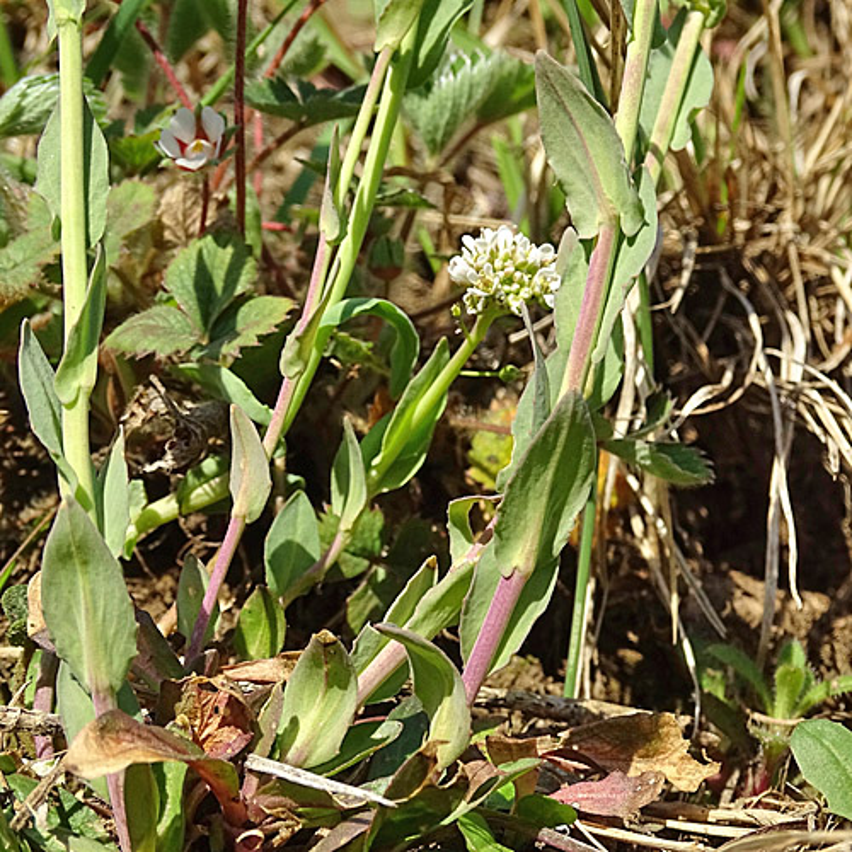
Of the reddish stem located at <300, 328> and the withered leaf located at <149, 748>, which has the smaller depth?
The withered leaf is closer to the camera.
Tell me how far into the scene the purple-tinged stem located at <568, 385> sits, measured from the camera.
It's roughly 21.9 cm from the lens.
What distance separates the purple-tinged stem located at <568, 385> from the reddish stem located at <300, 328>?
Around 4.1 cm, point to point.
